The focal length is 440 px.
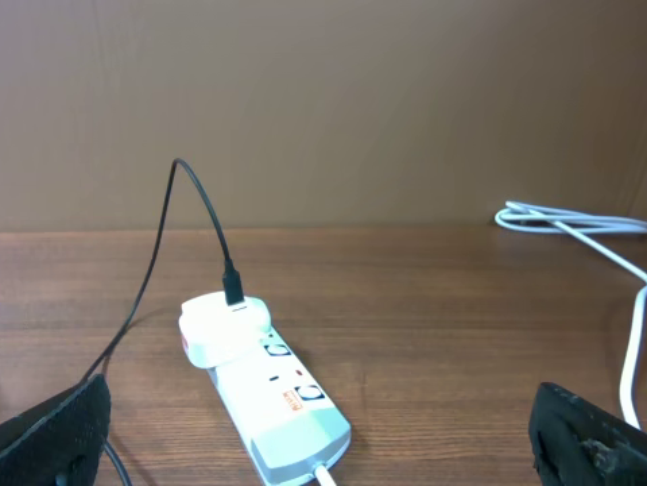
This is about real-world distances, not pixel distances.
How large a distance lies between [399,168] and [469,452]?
40.5 cm

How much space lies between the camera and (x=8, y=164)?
1.908 feet

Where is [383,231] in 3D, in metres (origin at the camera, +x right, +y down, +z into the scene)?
(0.086, -0.016, 0.631)

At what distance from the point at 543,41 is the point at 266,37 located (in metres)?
0.352

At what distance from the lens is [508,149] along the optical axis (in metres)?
0.616

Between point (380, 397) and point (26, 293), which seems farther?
point (26, 293)

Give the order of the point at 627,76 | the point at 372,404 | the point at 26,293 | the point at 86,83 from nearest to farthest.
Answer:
1. the point at 372,404
2. the point at 26,293
3. the point at 86,83
4. the point at 627,76

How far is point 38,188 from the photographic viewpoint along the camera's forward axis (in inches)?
23.56

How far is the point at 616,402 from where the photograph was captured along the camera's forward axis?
34.2 cm

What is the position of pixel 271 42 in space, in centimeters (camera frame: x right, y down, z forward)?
(-6.4, -24.7, 53.6)

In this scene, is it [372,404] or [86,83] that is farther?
[86,83]

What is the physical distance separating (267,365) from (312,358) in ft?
0.187

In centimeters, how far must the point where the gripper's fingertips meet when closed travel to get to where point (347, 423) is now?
22.5

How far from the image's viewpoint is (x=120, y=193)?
2.001ft

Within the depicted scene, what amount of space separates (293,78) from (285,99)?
0.027 meters

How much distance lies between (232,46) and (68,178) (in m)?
0.290

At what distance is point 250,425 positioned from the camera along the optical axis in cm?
29.1

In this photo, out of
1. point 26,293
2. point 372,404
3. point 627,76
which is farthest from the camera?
point 627,76

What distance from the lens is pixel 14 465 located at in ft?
0.217

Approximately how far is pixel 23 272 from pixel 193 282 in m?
0.211

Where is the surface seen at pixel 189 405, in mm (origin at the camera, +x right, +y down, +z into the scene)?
(-103, 125, 334)

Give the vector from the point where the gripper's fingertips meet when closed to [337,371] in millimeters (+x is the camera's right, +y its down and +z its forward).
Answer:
(13, 74, 275)

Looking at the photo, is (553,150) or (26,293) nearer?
(26,293)

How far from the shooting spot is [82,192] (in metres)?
0.605

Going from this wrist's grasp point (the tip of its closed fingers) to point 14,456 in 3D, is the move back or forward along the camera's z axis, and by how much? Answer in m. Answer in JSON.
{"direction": "back", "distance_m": 0.029}

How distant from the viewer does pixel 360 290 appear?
1.595 feet

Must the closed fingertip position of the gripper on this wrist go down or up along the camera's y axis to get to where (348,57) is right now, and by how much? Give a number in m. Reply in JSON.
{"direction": "up", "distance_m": 0.268}
